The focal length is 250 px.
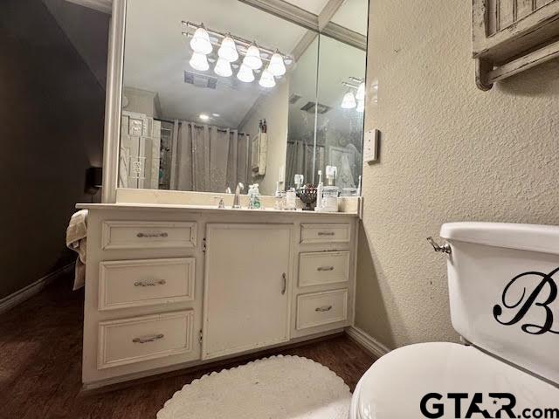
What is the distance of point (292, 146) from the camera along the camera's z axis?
1938mm

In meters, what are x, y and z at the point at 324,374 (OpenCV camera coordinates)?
(0.21, 0.75, 1.12)

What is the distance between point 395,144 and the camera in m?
1.23

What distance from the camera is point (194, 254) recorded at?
1.06 m

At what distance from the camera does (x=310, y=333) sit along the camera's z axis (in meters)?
1.34

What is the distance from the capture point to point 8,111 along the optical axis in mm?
1604

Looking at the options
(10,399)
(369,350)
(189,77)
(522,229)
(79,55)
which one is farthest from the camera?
(79,55)

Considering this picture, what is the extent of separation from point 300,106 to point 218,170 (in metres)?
0.85

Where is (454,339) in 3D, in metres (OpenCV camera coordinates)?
(0.67, 0.50, 0.94)

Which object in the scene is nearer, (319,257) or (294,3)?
(319,257)

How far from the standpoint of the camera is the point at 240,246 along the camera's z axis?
1141mm

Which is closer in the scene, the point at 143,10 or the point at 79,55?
the point at 143,10

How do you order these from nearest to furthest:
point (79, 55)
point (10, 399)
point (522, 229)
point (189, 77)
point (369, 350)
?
point (522, 229) → point (10, 399) → point (369, 350) → point (189, 77) → point (79, 55)

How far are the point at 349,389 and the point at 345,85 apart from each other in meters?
1.80

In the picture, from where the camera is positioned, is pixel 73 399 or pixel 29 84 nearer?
pixel 73 399

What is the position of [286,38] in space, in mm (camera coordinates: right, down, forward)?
(50, -1312, 1887)

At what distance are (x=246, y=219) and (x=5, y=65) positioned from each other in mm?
1900

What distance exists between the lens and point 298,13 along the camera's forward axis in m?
1.84

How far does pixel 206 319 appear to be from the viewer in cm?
108

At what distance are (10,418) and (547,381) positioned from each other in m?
1.61

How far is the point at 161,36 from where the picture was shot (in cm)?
156

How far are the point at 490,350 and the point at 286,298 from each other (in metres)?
0.80

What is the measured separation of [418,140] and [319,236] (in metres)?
0.66
